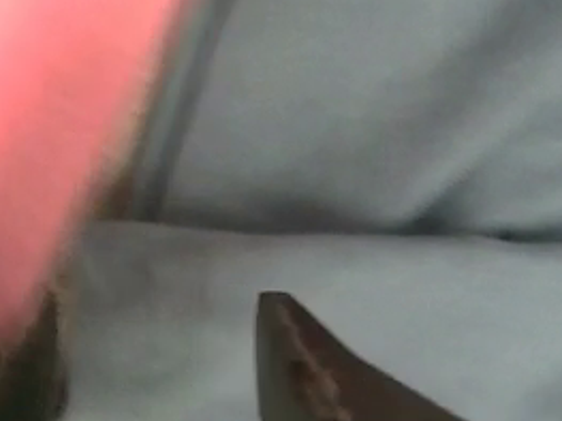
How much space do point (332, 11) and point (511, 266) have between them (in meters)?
0.094

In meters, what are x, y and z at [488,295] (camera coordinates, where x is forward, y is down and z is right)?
(0.248, 0.024, 0.058)

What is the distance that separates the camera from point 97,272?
19.4 centimetres

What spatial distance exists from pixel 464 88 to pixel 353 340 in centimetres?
7.3

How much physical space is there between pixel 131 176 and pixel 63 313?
35mm

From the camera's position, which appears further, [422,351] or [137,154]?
[422,351]

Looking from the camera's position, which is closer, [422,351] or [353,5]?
[353,5]

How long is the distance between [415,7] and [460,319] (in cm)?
8.9

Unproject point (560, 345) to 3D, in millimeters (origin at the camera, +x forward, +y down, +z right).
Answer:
(266, 41, 84)

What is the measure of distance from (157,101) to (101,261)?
0.130 ft

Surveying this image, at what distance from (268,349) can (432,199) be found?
0.108 metres

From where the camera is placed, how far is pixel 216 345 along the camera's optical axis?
0.199m

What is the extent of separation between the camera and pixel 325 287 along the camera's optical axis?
0.727 feet

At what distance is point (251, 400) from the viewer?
7.78 inches

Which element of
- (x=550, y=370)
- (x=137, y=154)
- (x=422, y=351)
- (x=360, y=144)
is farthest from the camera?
(x=550, y=370)

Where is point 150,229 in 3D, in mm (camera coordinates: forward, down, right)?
(197, 5, -31)

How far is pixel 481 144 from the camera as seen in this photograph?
9.18 inches

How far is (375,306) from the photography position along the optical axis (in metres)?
0.230

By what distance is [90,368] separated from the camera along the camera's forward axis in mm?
183

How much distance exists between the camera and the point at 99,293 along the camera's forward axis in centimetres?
19.4

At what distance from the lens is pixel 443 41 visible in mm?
220

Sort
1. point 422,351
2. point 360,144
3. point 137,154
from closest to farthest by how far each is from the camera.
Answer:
point 137,154, point 360,144, point 422,351

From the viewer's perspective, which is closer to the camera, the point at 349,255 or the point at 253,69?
the point at 253,69
